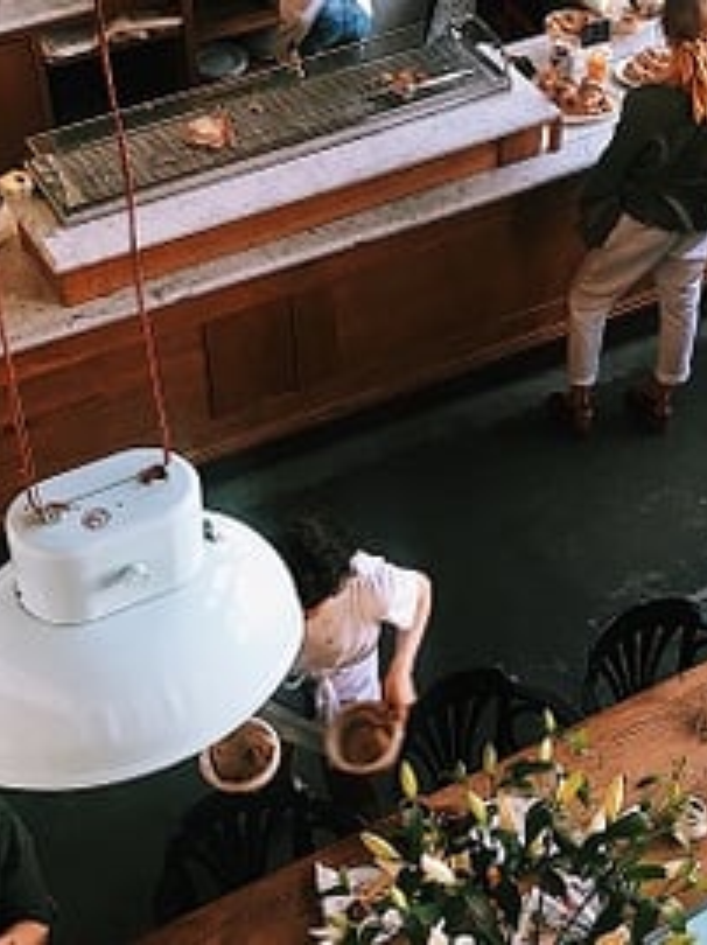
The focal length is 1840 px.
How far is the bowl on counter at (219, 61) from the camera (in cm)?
652.0
